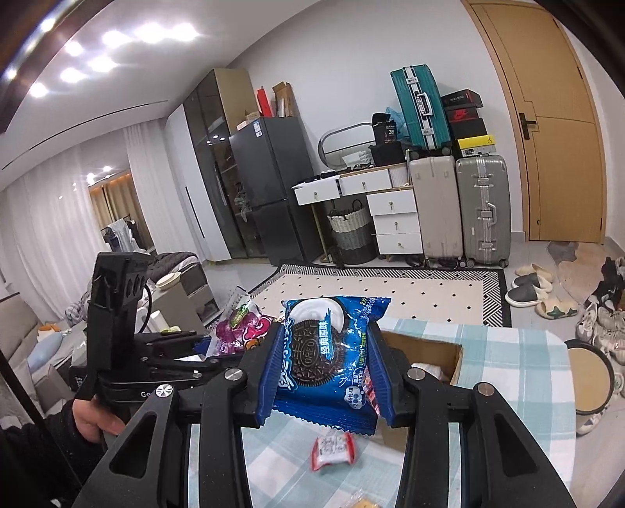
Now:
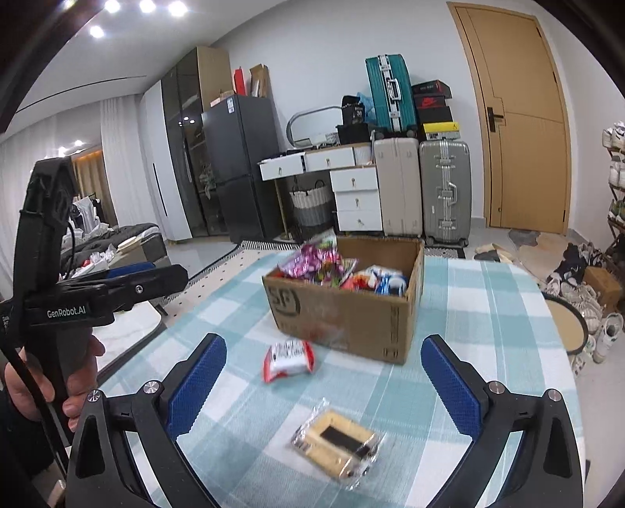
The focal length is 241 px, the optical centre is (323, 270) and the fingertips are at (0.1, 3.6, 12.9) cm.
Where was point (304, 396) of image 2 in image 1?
[345, 483]
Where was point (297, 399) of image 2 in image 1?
[339, 485]
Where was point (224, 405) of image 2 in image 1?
[278, 485]
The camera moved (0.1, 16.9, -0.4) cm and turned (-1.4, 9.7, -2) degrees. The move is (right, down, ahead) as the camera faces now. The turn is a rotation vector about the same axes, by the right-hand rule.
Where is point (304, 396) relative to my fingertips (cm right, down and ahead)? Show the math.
Same point in image 1: (345, 483)
Lens distortion: too large to triangulate
Estimated depth ~ 28.2 cm
Right of the camera ~ -2.5 cm
Down from the camera ~ 16.5 cm
Offset = (right, down, depth) - fingertips = (-2.5, 16.5, 28.2) - (0.1, 3.6, 12.9) = (-2.6, 12.9, 15.3) cm
Between the fingers? no
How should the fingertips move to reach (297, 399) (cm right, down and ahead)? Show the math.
Same point in image 1: (339, 485)
Lens distortion: too large to triangulate
Estimated depth ~ 28.0 cm
Right of the camera ~ -3.4 cm
Down from the camera ~ 16.9 cm
Offset = (right, down, depth) - fingertips = (-3.4, 16.9, 28.0) - (0.1, 3.6, 12.9) = (-3.5, 13.3, 15.1) cm
Between the fingers? no
